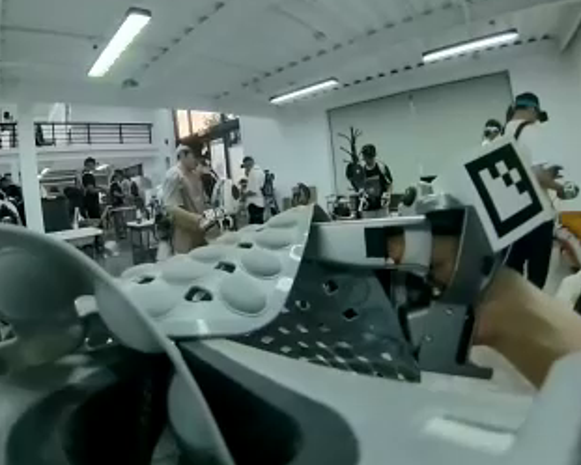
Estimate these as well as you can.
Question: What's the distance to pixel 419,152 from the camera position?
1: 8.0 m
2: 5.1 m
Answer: 2: 5.1 m

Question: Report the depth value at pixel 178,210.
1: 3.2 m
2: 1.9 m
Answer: 2: 1.9 m

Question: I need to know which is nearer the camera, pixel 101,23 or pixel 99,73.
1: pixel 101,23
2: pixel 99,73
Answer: 1: pixel 101,23

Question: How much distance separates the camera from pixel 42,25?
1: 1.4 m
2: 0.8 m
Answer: 1: 1.4 m

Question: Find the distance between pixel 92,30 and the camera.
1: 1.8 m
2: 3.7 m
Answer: 1: 1.8 m

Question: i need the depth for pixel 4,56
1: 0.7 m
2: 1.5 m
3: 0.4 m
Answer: 2: 1.5 m

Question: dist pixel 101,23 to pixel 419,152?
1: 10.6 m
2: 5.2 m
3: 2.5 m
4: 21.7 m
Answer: 2: 5.2 m

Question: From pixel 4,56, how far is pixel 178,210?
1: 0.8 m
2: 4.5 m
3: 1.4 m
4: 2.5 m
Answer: 4: 2.5 m

